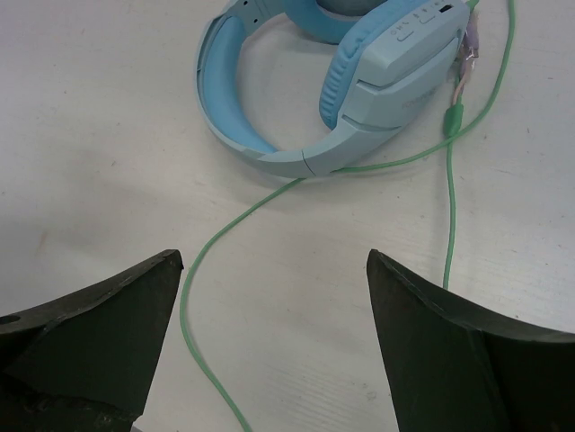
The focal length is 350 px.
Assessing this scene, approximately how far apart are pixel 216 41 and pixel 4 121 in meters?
0.30

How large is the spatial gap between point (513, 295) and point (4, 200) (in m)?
0.50

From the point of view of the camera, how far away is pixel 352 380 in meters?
0.25

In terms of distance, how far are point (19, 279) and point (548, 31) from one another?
1.743 feet

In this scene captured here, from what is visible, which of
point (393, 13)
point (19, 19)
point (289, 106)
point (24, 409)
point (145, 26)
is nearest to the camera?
point (24, 409)

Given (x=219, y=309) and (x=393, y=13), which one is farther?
(x=219, y=309)

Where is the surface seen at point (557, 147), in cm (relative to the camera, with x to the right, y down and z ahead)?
(20.0, -5.5, 25.8)

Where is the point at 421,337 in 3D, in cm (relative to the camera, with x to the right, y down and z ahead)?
(3.6, 3.1, 9.4)

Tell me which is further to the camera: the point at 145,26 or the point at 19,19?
the point at 19,19

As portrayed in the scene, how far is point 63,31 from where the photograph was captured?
429 millimetres

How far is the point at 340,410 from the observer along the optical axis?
251 millimetres

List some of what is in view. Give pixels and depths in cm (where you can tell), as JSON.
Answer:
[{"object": "cord", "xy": [186, 291]}, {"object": "headphones", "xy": [359, 81], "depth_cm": 22.2}]

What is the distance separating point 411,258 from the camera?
0.867ft

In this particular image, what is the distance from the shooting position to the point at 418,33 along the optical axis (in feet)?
0.69

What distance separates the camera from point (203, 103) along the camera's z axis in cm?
28.6

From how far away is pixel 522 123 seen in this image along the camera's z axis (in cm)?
26.8

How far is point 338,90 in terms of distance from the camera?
0.763 feet

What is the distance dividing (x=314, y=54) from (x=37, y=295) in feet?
1.17
